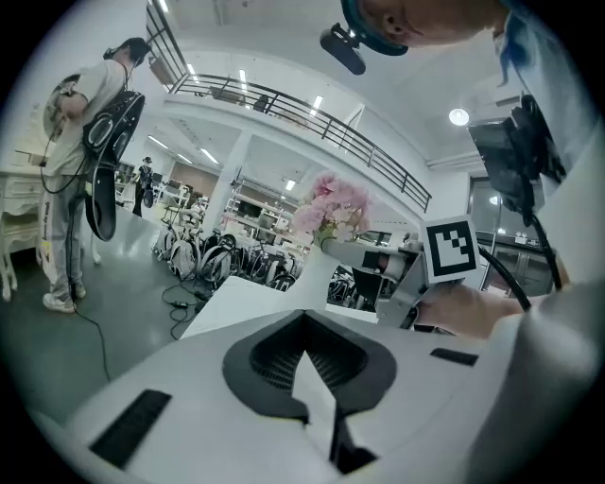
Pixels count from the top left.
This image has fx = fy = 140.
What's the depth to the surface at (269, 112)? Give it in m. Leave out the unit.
2.44
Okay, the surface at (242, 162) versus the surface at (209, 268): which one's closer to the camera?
surface at (209, 268)
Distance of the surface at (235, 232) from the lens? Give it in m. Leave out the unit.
2.95
